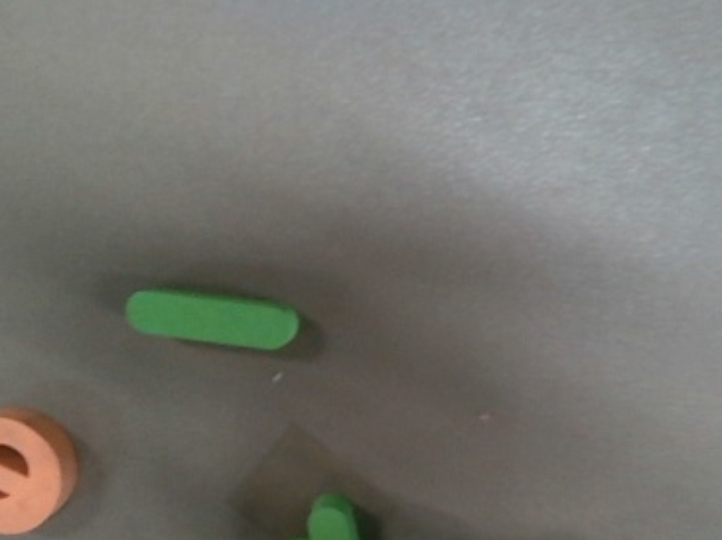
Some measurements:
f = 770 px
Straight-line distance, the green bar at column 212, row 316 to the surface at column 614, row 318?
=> 8.1 centimetres
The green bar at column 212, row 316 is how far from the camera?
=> 15.3 centimetres
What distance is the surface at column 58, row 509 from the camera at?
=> 16.3 centimetres
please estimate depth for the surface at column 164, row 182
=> 15.9 centimetres
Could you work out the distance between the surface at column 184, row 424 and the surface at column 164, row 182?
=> 5.1 centimetres
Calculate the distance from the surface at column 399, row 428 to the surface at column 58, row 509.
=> 7.4 centimetres
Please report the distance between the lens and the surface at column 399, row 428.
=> 15.9 centimetres
